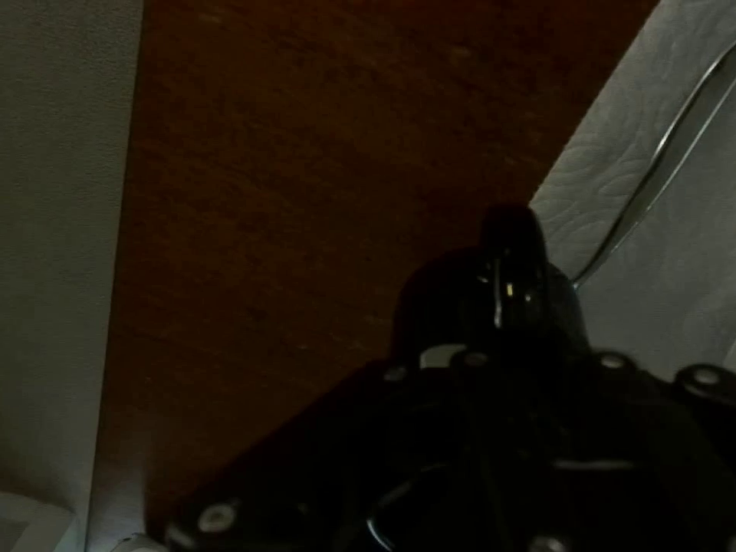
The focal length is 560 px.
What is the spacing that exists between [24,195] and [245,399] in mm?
1156

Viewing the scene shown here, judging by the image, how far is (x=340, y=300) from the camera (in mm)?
301

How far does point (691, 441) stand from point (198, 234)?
0.812 feet

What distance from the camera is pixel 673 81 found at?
208 mm

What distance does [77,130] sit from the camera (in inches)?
45.69

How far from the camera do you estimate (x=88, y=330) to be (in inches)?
59.06

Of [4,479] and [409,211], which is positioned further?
[4,479]

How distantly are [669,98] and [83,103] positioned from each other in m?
1.155

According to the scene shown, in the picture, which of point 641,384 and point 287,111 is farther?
point 287,111

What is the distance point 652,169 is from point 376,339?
16.3cm

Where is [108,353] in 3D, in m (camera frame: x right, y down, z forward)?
(-0.156, 0.047, 0.351)

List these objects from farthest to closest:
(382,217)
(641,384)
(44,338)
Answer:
1. (44,338)
2. (382,217)
3. (641,384)

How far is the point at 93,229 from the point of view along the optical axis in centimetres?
130.2

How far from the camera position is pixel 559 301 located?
160 mm

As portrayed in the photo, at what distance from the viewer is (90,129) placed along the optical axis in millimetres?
1154

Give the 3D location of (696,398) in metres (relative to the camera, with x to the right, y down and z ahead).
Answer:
(0.067, 0.025, 0.110)

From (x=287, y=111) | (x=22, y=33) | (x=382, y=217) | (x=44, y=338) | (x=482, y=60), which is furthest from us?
(x=44, y=338)

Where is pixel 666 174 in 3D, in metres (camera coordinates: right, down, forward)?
(0.125, -0.043, 0.228)

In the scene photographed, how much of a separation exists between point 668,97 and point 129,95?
3.573 feet

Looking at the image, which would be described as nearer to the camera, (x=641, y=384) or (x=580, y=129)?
(x=641, y=384)

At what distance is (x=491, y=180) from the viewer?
24.7 centimetres

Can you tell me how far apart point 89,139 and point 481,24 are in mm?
1143

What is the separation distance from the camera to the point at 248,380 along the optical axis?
0.348 meters
